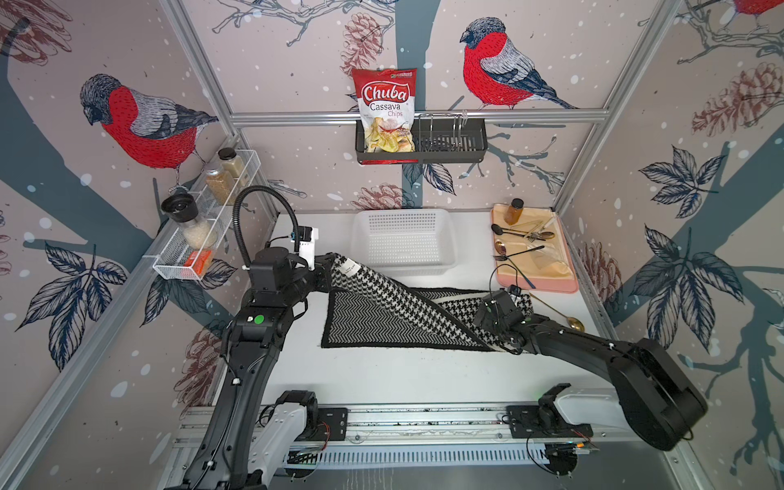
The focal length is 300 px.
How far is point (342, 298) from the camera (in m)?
0.973
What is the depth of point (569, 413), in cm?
61.1
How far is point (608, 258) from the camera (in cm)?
98.1
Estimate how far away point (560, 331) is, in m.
0.578
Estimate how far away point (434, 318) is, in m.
0.871
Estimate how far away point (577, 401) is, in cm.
58.2
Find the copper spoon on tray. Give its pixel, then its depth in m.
(499, 246), 1.081 m
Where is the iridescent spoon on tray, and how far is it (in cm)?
(544, 234), 113.1 cm
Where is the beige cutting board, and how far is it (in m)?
(535, 245), 1.111 m
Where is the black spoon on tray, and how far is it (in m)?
(496, 229), 1.150 m
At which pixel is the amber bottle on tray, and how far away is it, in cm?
(513, 214), 114.6 cm
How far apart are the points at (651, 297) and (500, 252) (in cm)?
43.2
